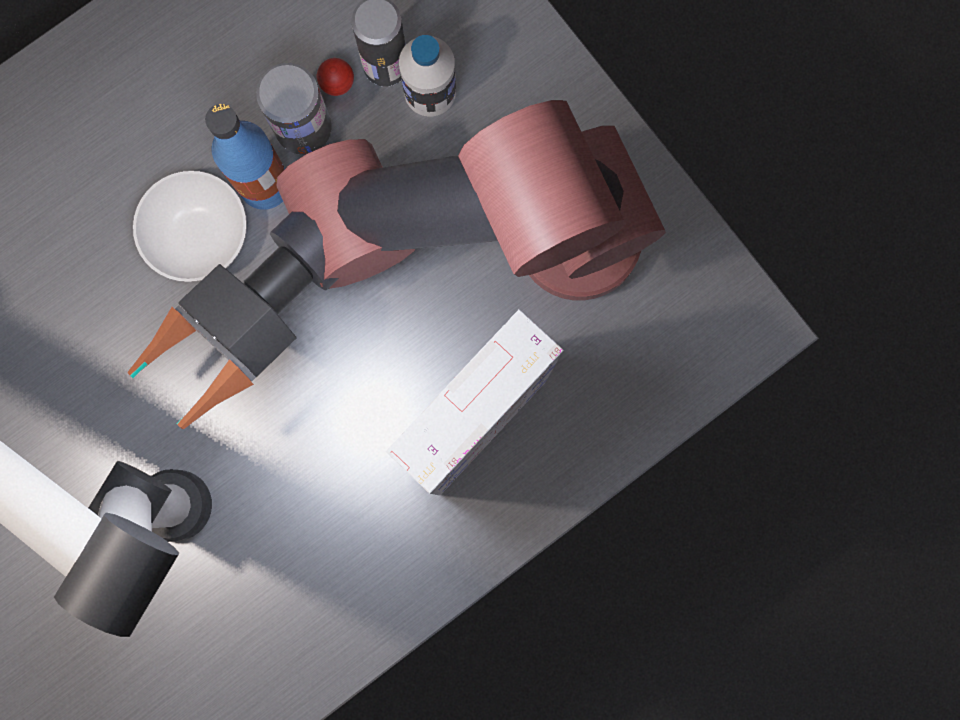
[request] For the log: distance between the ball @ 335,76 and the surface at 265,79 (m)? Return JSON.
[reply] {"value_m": 0.11}
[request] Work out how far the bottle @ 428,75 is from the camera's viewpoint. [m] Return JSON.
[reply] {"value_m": 1.26}
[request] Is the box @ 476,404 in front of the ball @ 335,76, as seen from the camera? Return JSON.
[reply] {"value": true}
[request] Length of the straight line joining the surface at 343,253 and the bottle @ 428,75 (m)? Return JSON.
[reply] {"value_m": 0.24}
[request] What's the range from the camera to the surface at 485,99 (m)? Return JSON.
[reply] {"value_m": 1.36}
